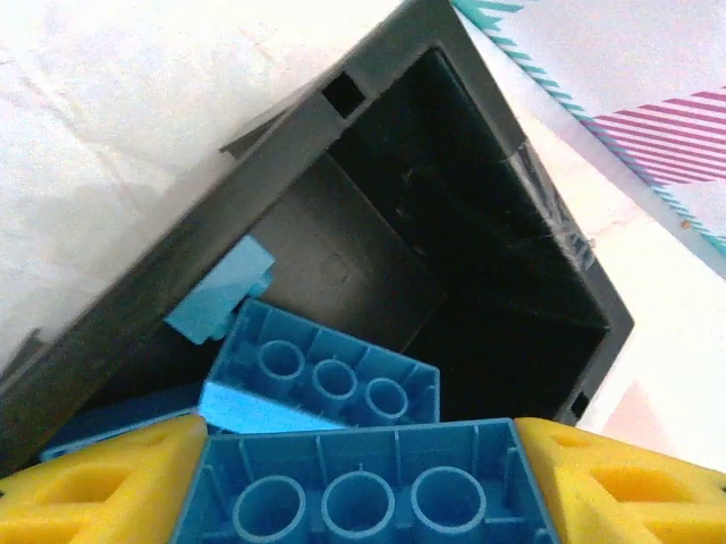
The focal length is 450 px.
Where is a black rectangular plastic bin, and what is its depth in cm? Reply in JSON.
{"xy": [402, 201], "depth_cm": 15.7}
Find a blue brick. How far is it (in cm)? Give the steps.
Location: (445, 482)
Opposite edges: (193, 481), (534, 481)
Size in pixels = 534 - 193 = 341 px
Real size: about 5.4 cm
Depth = focal length * real size / size in pixels = 450 * 5.4 / 341 = 7.1 cm
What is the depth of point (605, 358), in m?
0.138
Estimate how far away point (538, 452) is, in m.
0.072
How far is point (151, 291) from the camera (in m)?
0.074
